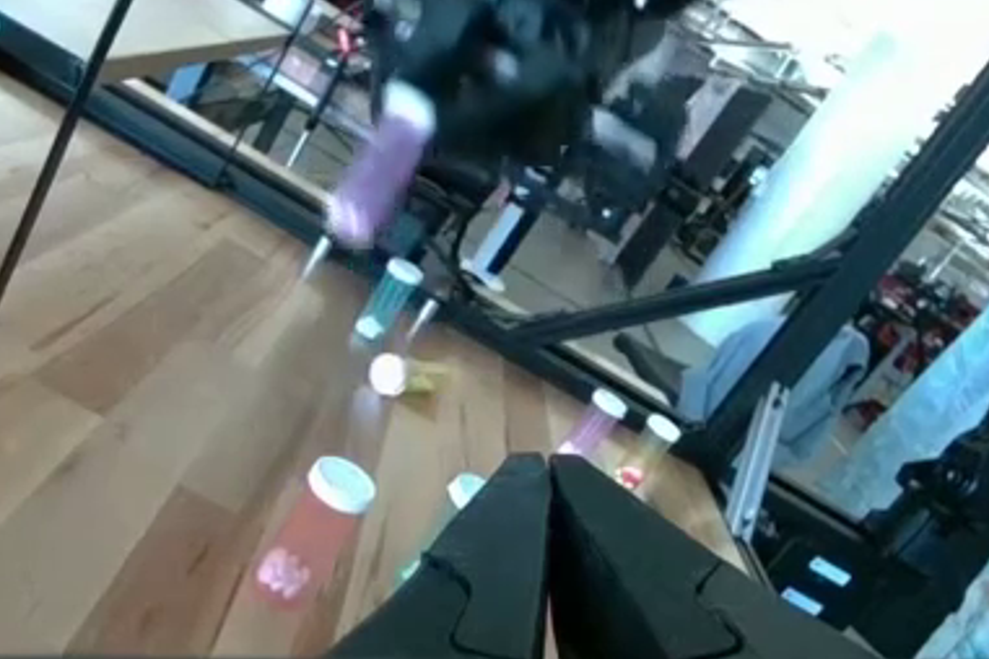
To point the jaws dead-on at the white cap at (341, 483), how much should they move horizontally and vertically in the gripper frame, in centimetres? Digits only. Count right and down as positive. (-6.7, 10.7)
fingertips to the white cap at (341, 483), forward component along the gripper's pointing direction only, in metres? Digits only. 0.196
